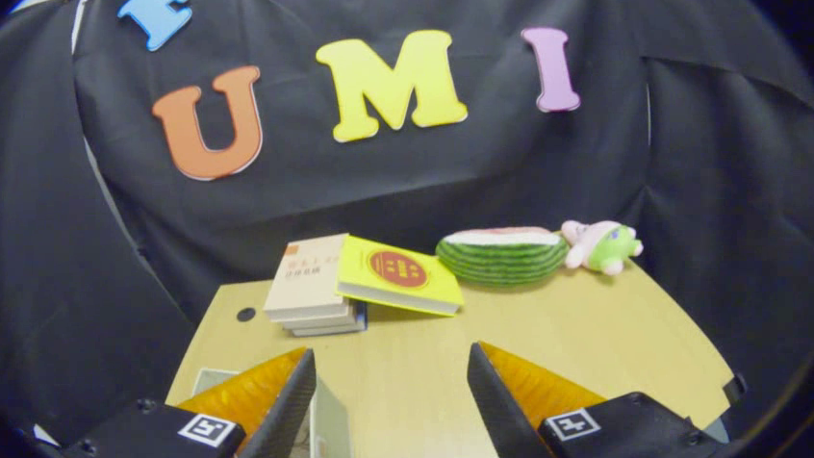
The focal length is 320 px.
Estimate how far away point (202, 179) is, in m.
0.768
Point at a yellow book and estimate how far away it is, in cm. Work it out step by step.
Location: (392, 276)
Edges: (338, 263), (461, 294)
Apparent span = sqrt((461 - 338)**2 + (294 - 263)**2) = 127 px
Physical span ~ 26.2 cm
Distance = focal length * physical span / apparent span = 320 * 26.2 / 127 = 66.0 cm
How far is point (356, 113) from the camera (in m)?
0.729
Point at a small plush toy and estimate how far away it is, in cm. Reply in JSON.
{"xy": [605, 242], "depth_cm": 61.0}
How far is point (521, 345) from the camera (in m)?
0.511
